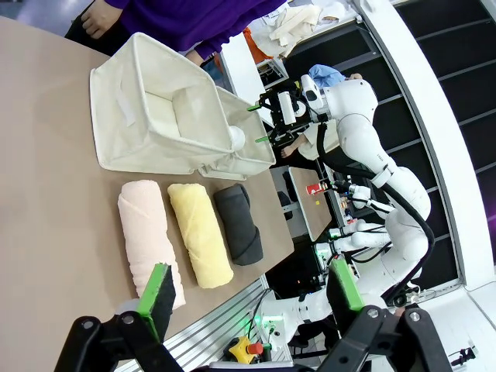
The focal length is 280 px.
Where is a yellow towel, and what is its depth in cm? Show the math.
Pixel: (190, 201)
Endpoints: (185, 184), (218, 285)
Span in pixels = sqrt((218 - 185)**2 + (285 - 184)**2) = 106 px
True span ~ 21.2 cm
Distance from the camera = focal length * true span / span in pixels = 280 * 21.2 / 106 = 56.0 cm
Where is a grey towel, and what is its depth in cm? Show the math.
Pixel: (231, 199)
Endpoints: (228, 188), (251, 263)
Span in pixels = sqrt((251 - 228)**2 + (263 - 188)**2) = 78 px
True span ~ 20.2 cm
Distance from the camera = focal length * true span / span in pixels = 280 * 20.2 / 78 = 72.5 cm
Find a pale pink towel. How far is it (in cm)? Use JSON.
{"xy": [149, 247], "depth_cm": 41.0}
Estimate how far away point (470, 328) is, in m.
2.277
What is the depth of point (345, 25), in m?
4.017
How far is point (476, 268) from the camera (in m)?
3.004
